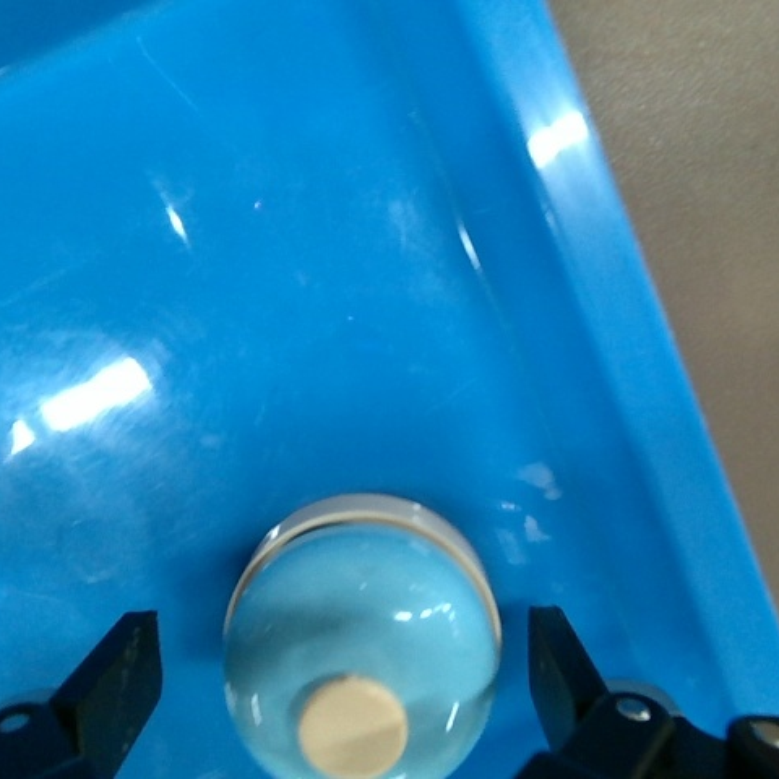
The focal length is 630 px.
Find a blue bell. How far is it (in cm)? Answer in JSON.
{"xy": [357, 651], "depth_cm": 12.2}
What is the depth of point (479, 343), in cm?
14.7
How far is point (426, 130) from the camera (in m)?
0.142
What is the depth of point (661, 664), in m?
0.146
